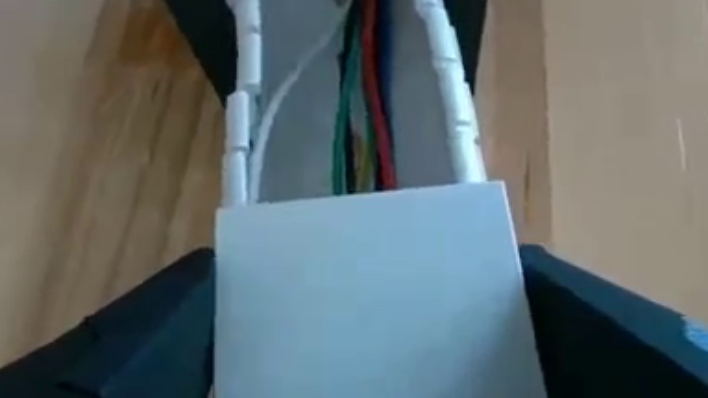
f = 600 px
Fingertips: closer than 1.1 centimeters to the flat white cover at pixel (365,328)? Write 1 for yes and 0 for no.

0

